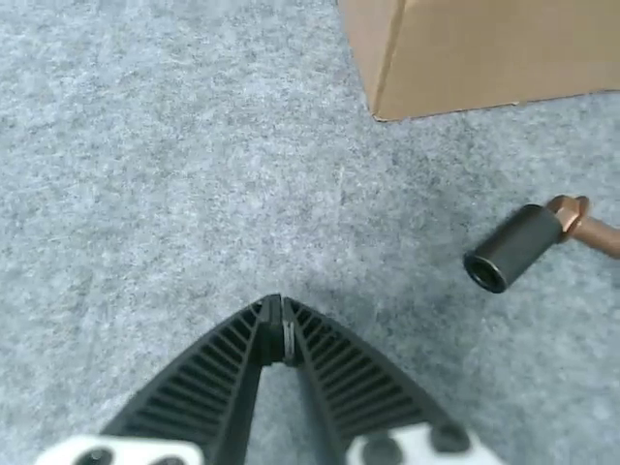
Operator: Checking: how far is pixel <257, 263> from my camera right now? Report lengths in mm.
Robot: Approx. 171 millimetres.
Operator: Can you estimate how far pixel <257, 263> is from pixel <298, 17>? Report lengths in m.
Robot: Approx. 0.132 metres.
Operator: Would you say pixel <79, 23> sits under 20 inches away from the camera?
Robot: Yes.
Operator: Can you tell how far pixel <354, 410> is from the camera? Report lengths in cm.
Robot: Approx. 8.4 centimetres.
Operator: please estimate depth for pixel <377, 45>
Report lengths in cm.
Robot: Approx. 16.8 centimetres.
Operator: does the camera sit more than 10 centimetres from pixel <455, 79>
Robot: Yes.
